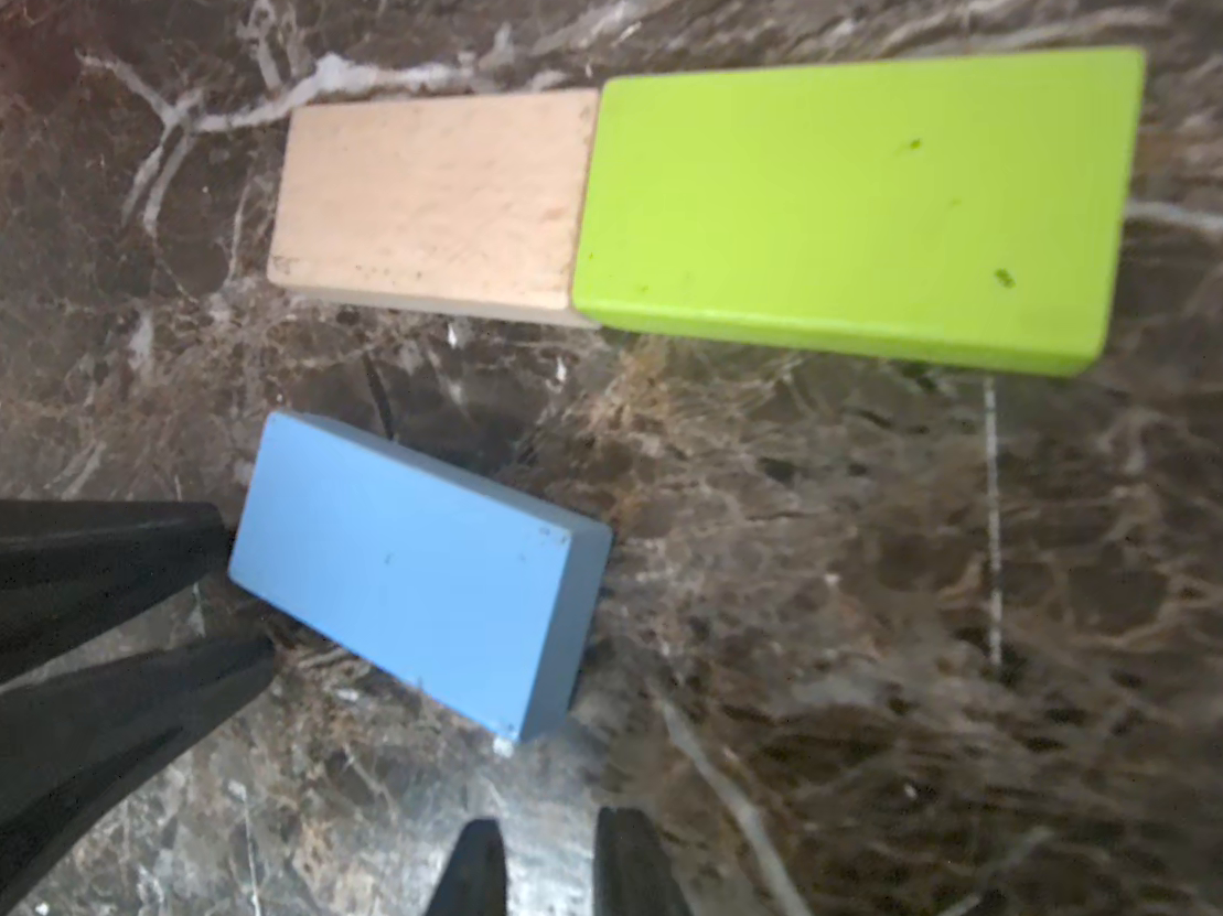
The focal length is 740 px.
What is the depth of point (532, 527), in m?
0.101
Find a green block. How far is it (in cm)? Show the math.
Pixel: (860, 207)
Opposite edges: (592, 158), (1123, 215)
Apparent span = sqrt((1123 - 592)**2 + (215 - 158)**2) = 534 px
Actual span ~ 6.0 cm
Depth = focal length * actual span / apparent span = 740 * 6.0 / 534 = 8.3 cm
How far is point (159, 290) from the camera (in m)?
0.164
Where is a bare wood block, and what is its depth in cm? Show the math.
Pixel: (435, 194)
Opposite edges: (430, 310), (435, 99)
Apparent span = sqrt((435 - 430)**2 + (310 - 99)**2) = 211 px
Actual span ~ 3.1 cm
Depth = focal length * actual span / apparent span = 740 * 3.1 / 211 = 10.9 cm
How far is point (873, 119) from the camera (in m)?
0.085
